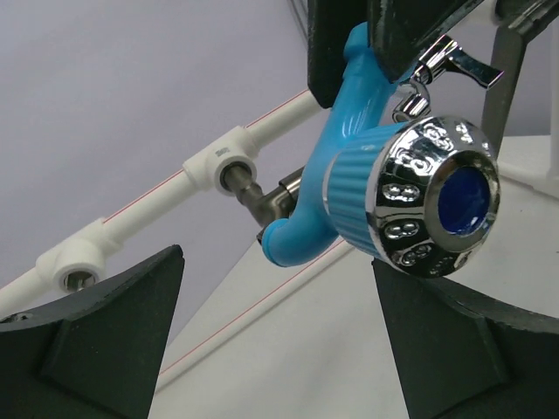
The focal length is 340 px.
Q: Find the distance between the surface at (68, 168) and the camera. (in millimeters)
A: 560
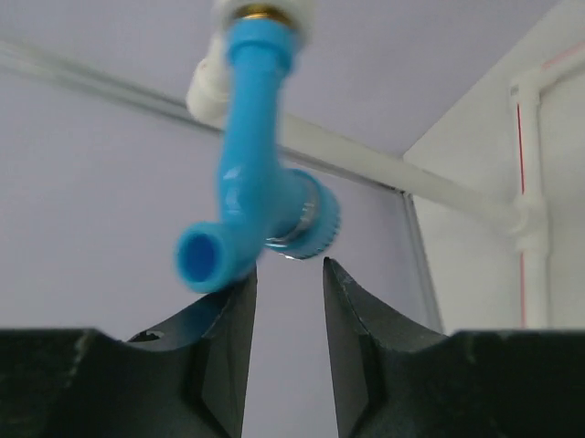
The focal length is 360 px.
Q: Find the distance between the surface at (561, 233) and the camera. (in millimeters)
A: 379
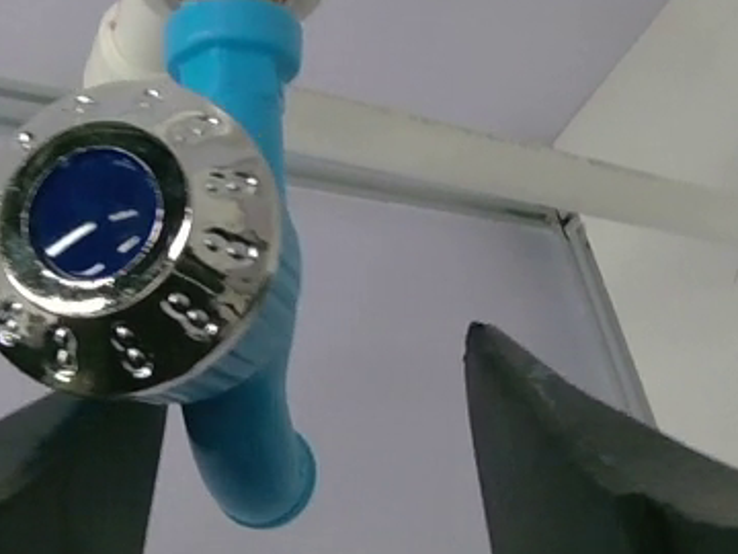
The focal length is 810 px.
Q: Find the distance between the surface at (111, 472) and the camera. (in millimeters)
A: 107
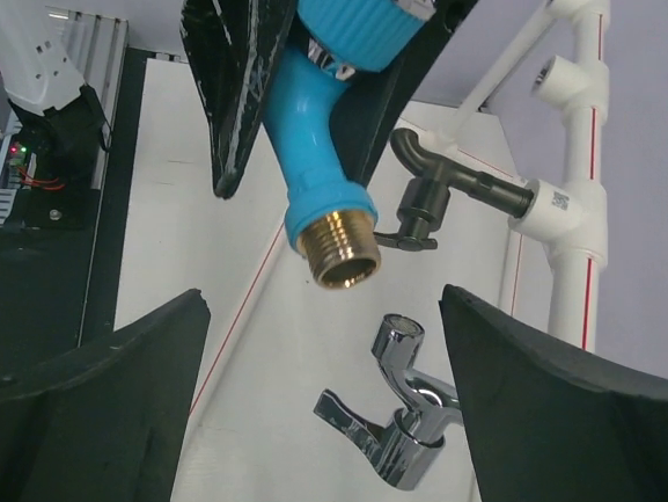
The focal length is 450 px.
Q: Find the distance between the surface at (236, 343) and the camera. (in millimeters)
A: 575
